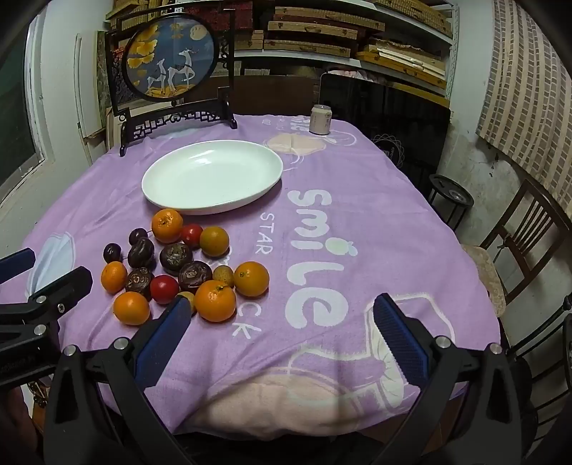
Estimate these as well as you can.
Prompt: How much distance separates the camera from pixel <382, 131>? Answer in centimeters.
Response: Around 121 cm.

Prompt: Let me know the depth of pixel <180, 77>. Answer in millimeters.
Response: Pixel <180, 77> sits about 502 mm away.

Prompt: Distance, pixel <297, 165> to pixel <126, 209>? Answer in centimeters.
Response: They're about 35 cm apart.

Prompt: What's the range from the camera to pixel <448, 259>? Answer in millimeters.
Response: Depth: 260 mm.

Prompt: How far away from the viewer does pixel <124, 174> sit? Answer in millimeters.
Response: It's roughly 415 mm from the lens.

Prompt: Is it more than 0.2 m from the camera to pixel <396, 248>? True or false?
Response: True

